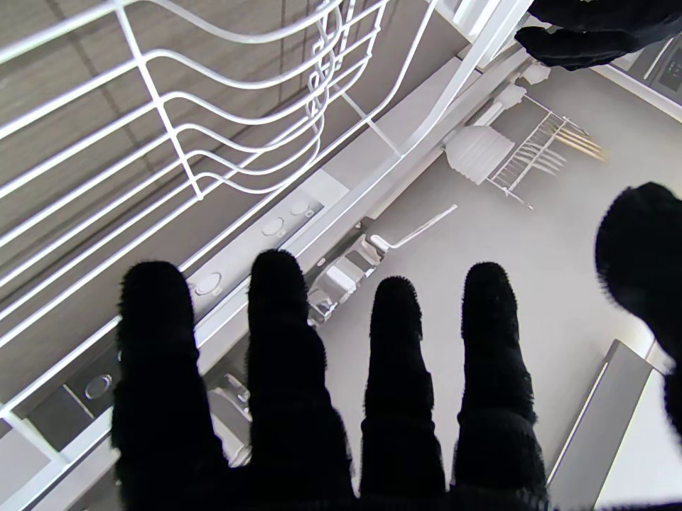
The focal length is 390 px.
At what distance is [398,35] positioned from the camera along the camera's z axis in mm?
411

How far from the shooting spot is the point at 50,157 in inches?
7.53

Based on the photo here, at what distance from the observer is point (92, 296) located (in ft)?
1.04

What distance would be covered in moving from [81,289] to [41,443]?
0.337 feet

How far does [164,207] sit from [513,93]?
0.56 meters

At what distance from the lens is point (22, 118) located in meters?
0.16

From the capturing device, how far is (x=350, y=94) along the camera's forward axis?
0.43 m

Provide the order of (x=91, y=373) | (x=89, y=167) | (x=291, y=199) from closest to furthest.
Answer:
(x=89, y=167) < (x=91, y=373) < (x=291, y=199)

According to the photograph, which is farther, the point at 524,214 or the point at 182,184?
the point at 524,214

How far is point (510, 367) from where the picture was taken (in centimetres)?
11.0

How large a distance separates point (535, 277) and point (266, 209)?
355 mm

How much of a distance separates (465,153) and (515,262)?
6.71 inches

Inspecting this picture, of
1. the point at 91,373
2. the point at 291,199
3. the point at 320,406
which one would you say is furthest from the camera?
the point at 291,199

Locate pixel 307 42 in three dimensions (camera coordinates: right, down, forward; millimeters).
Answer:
(-24, -155, 282)

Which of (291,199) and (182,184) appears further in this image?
(291,199)

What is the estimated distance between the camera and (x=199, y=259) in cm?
44.1

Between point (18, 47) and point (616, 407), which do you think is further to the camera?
point (616, 407)

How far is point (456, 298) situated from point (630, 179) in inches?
14.30

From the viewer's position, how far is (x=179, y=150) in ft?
0.81

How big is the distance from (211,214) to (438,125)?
14.42 inches

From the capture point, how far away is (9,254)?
0.22 m

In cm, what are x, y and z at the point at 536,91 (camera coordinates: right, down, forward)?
(32.1, -27.0, 61.6)

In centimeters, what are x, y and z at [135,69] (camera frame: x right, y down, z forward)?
(-9.8, -8.9, 19.1)
